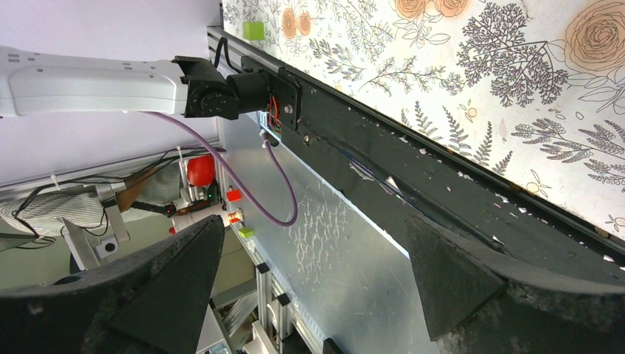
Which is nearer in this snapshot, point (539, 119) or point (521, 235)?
point (539, 119)

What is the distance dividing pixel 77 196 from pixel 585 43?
35.62 inches

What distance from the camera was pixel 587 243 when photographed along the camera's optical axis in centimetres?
21.5

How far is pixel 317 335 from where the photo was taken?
25.96 inches

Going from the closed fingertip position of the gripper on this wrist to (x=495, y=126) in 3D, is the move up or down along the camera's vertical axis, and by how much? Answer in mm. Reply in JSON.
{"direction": "up", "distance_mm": 60}

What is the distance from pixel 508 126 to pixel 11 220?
96.6cm

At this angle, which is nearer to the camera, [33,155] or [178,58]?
[178,58]

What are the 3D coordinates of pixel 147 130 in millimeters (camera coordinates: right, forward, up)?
(-405, 766, 120)

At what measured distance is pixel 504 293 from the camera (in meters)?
0.07

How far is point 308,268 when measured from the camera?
1.985 ft

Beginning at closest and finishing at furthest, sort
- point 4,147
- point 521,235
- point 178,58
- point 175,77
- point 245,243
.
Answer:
point 521,235 < point 175,77 < point 178,58 < point 4,147 < point 245,243

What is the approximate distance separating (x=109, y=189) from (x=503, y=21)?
839 millimetres

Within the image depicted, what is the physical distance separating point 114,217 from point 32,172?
20.0cm

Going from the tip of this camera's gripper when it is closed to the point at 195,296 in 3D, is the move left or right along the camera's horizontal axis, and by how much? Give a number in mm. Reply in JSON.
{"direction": "left", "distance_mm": 43}

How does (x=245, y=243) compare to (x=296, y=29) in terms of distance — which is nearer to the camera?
(x=296, y=29)

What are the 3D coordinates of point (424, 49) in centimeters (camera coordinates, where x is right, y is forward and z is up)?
(9.6, 27.9, 11.6)

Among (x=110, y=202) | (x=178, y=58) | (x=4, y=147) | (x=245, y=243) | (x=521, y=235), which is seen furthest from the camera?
(x=245, y=243)

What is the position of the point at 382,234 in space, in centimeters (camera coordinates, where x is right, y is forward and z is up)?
(8.2, 39.3, -6.6)

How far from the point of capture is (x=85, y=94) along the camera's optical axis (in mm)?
358

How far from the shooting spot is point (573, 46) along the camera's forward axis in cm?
19.4

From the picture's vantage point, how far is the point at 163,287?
9.2cm

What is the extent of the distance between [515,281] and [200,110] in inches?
17.68

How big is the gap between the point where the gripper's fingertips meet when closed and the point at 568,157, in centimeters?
18.4

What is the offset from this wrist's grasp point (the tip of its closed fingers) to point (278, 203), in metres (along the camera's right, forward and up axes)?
(-0.074, 0.493, -0.028)

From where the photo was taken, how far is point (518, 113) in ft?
0.75

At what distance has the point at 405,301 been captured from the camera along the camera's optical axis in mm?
389

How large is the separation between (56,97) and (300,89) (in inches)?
11.31
